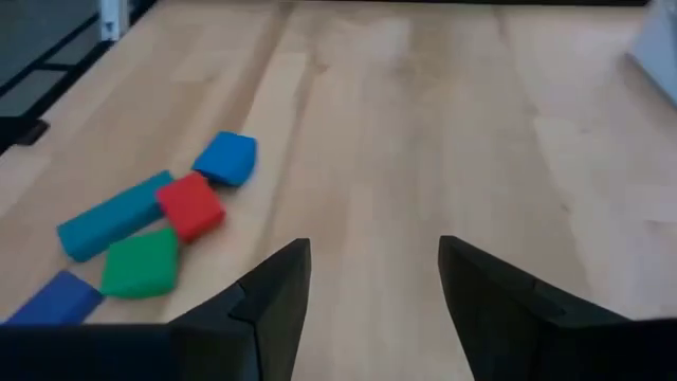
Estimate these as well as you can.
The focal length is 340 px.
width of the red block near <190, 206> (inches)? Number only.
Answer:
1.3
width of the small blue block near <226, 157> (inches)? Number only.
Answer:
1.4
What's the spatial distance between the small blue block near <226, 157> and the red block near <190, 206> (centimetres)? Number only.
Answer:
4.3
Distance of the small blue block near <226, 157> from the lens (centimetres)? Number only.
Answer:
23.2
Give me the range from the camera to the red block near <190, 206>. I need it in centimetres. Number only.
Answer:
20.9
